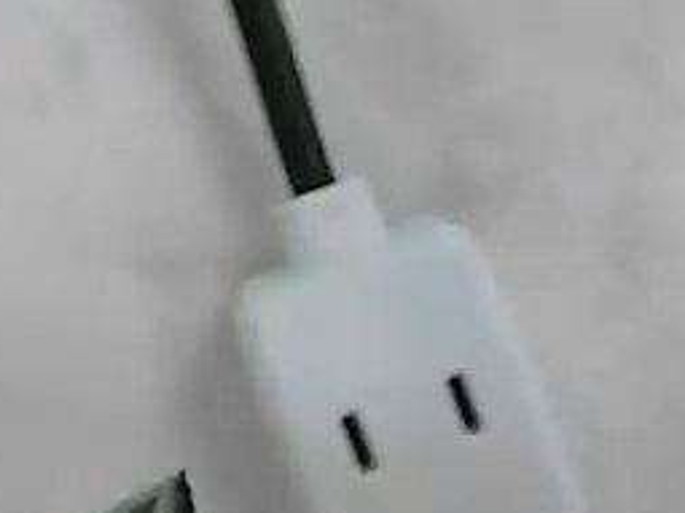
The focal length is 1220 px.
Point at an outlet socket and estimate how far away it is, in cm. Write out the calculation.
Position in the image: (423, 460)
Edge pixels: (293, 478), (540, 378)
Size in pixels = sqrt((540 - 293)**2 + (478 - 378)**2) = 266 px
True size ~ 2.9 cm
Distance = focal length * true size / size in pixels = 1220 * 2.9 / 266 = 13.3 cm
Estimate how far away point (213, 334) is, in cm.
13.7
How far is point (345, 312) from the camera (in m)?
0.131
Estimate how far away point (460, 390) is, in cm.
13.4
